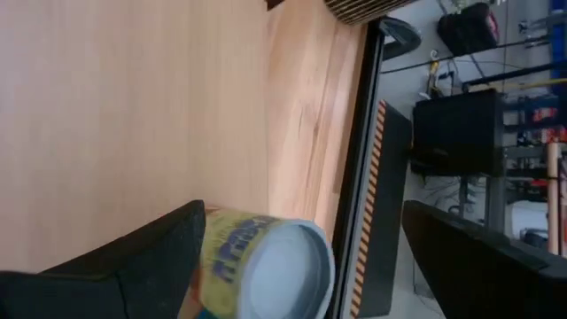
(1) How far from the camera would you say the surface at column 187, row 210 is?
[A] 16.1 cm
[B] 5.4 cm
[C] 9.3 cm
Solution: [C] 9.3 cm
(2) Which one's nearer, the surface at column 477, row 182 or the can @ column 261, row 266?
[A] the can @ column 261, row 266
[B] the surface at column 477, row 182
Solution: [A] the can @ column 261, row 266
(3) What distance separates the surface at column 195, row 195 from the camera?
[A] 19.8 cm
[B] 10.9 cm
Solution: [A] 19.8 cm
(4) Find the depth of the surface at column 353, row 222.
[A] 36.6 cm
[B] 9.7 cm
[C] 23.5 cm
[D] 15.1 cm
Solution: [A] 36.6 cm
(5) I want to know how far the surface at column 404, row 114 is from the camera.
[A] 94.2 cm
[B] 148.5 cm
[C] 368.7 cm
[D] 234.0 cm
Solution: [D] 234.0 cm
(6) Distance of the surface at column 507, row 115 relative to the can @ column 261, row 266?
[A] 291.8 cm
[B] 555.1 cm
Solution: [A] 291.8 cm
(7) Could you check which is nearer to the camera, the surface at column 507, row 115 or the surface at column 43, row 160?
[A] the surface at column 43, row 160
[B] the surface at column 507, row 115
Solution: [A] the surface at column 43, row 160
